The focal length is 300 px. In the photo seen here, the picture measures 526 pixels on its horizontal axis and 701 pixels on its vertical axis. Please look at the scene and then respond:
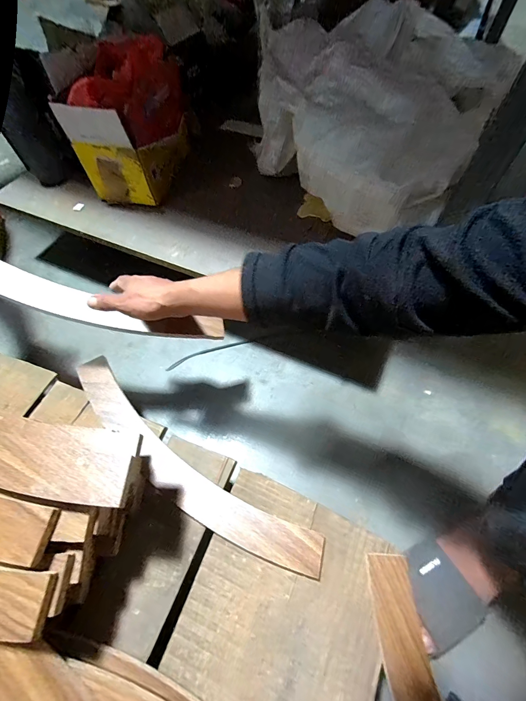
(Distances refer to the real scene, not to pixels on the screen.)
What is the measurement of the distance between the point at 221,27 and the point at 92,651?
1218 millimetres

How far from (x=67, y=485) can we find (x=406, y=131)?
657 millimetres

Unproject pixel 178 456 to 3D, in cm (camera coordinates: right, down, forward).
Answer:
(-11.7, 14.7, 42.0)

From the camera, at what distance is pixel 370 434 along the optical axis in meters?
0.567

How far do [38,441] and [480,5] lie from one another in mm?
2379

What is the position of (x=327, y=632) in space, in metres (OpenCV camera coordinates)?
(0.073, 0.315, 0.338)

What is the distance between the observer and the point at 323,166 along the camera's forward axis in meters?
0.474

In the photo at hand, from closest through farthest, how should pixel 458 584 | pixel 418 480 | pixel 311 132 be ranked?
pixel 458 584 → pixel 311 132 → pixel 418 480

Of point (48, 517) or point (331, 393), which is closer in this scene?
point (48, 517)

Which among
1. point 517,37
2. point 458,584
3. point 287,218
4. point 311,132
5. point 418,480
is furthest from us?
point 517,37

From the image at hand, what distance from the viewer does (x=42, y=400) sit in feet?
1.551

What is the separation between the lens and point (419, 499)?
504 millimetres

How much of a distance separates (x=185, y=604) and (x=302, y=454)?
27.2 cm

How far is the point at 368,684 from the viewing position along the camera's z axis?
1.035ft

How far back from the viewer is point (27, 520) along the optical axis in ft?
0.903

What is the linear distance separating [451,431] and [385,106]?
0.560 meters

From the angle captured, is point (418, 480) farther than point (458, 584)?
Yes

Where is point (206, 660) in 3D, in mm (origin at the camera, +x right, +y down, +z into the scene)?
(-61, 336, 328)

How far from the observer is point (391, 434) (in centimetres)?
56.4

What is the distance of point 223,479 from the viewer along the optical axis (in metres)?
0.413

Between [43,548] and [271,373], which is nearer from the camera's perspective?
[43,548]

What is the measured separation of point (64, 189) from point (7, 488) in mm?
662

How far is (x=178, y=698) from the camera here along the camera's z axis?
30.1 cm
